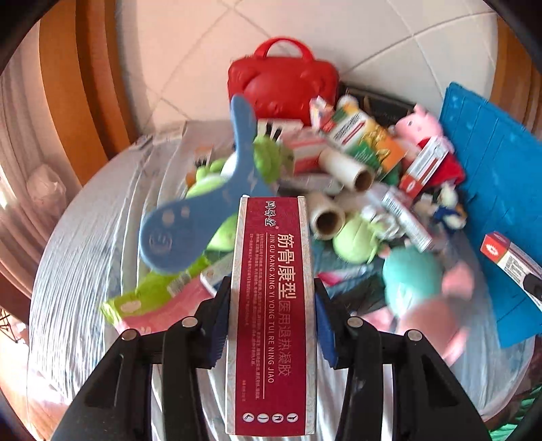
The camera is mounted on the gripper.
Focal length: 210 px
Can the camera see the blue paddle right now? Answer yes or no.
Yes.
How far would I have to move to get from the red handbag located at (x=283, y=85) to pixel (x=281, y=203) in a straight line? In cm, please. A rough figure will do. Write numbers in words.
Forty-four centimetres.
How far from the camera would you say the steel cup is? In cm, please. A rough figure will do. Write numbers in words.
No steel cup in this image.
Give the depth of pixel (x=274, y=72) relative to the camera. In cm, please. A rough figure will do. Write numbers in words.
Forty centimetres.
